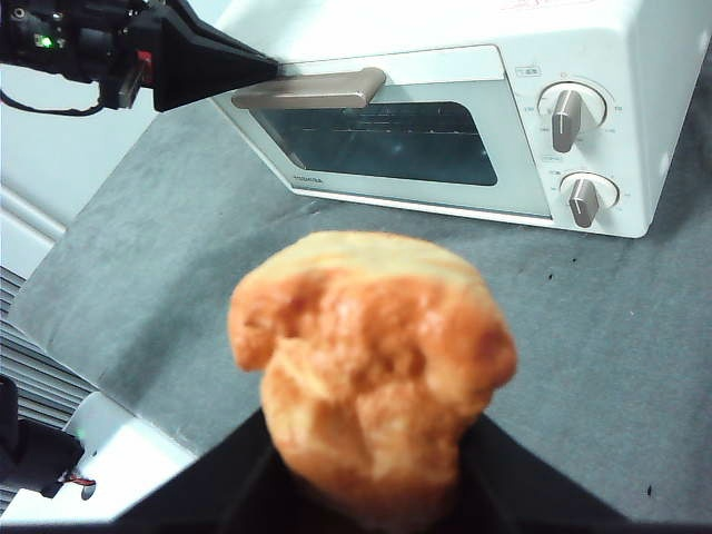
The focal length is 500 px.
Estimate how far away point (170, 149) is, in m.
0.820
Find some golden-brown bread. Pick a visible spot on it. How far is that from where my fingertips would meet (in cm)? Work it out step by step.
Where the fingertips would meet: at (369, 386), depth ~ 12.3 cm
Golden-brown bread: at (374, 355), depth ~ 7.5 cm
Ahead = object depth - fingertip depth = 7.5 - 12.3 = -4.8 cm
Right of the fingertips ~ 0.0 cm
Down from the fingertips ~ -1.6 cm
Distance = sqrt(ahead**2 + right**2 + down**2) = sqrt((-4.8)**2 + 0.0**2 + (-1.6)**2) = 5.1 cm
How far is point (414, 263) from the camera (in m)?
0.087
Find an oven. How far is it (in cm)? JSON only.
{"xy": [623, 66], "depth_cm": 24.4}
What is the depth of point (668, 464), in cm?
30.3
